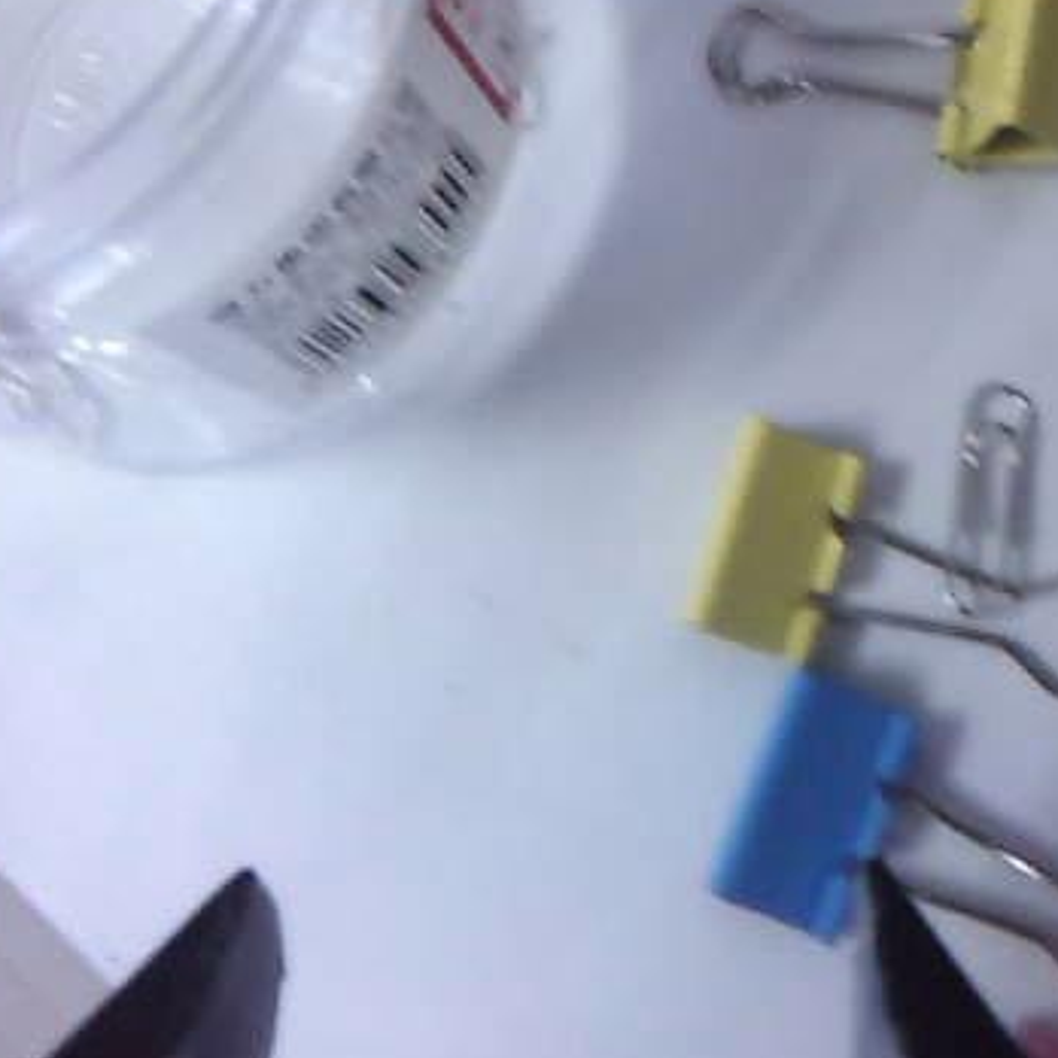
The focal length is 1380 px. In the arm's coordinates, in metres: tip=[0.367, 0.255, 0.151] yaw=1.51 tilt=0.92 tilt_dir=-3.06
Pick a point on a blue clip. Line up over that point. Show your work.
Blue clip: at (813, 822)
Where the gripper would land: (725, 880)
Gap right in the picture ≈ 0.010 m
Gap up in the picture ≈ 0.006 m
Picture right, in the arm's axes = (cos(yaw), sin(yaw)) = (cos(1.51), sin(1.51)) = (0.061, 0.998)
Picture up, in the arm's axes = (-sin(yaw), cos(yaw)) = (-0.998, 0.061)
Move = gap right * picture right + gap up * picture up = 0.010 * (0.061, 0.998) + 0.006 * (-0.998, 0.061) = (-0.005, 0.010) m
Goal = tip + move = (0.367, 0.255) + (-0.005, 0.010) = (0.362, 0.265) m
Distance to move = sqrt((-0.005)^2 + 0.010^2) = 0.011 m
Lined up before the move (within 0.02 m)? 0.011 < 0.02, so yes
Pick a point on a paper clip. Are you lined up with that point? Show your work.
Paper clip: at (1007, 107)
Where the gripper would land: (725, 880)
Gap right in the picture ≈ 0.034 m
Gap up in the picture ≈ 0.085 m
Picture right, in the arm's axes = (cos(yaw), sin(yaw)) = (cos(1.51), sin(1.51)) = (0.061, 0.998)
Picture up, in the arm's axes = (-sin(yaw), cos(yaw)) = (-0.998, 0.061)
Move = gap right * picture right + gap up * picture up = 0.034 * (0.061, 0.998) + 0.085 * (-0.998, 0.061) = (-0.083, 0.039) m
Goal = tip + move = (0.367, 0.255) + (-0.083, 0.039) = (0.284, 0.294) m
Distance to move = sqrt((-0.083)^2 + 0.039^2) = 0.092 m
Lined up (within 0.02 m)? 0.092 >= 0.02, so no
